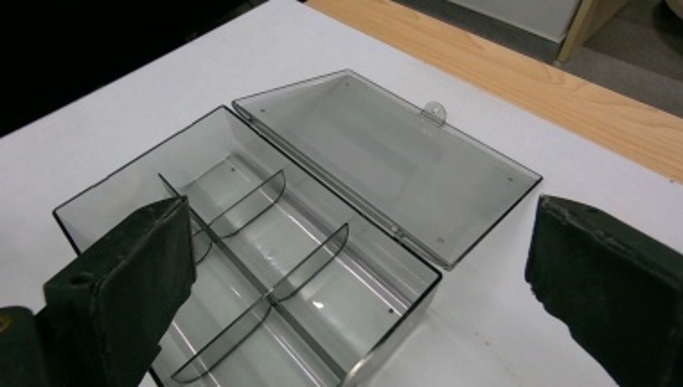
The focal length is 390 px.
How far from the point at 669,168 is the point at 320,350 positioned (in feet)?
0.947

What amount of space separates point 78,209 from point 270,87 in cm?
18.4

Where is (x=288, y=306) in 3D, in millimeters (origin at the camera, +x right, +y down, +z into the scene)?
(-30, 64, 219)

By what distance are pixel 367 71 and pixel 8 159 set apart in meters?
0.309

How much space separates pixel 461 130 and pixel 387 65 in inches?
3.91

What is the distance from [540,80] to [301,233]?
27.0cm

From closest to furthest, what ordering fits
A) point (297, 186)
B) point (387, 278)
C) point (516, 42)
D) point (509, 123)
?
point (387, 278)
point (297, 186)
point (509, 123)
point (516, 42)

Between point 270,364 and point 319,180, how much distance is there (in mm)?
101

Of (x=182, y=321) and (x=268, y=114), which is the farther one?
(x=268, y=114)

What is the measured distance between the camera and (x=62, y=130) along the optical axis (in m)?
0.322

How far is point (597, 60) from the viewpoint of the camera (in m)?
1.307

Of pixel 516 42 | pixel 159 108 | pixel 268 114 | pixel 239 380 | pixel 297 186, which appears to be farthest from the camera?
pixel 516 42

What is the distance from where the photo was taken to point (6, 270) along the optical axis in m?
0.245

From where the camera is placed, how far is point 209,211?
0.260 meters

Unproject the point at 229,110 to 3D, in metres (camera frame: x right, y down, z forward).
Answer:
(-0.076, -0.056, 0.260)

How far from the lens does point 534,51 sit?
4.337ft

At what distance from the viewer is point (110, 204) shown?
0.780ft

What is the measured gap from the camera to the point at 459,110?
1.035 feet

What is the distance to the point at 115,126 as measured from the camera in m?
0.321

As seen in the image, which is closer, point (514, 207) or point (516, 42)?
point (514, 207)

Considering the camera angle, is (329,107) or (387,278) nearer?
(387,278)

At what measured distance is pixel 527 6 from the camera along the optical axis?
124.1 centimetres

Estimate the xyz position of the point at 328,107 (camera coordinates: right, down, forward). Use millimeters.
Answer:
(-11, -71, 321)
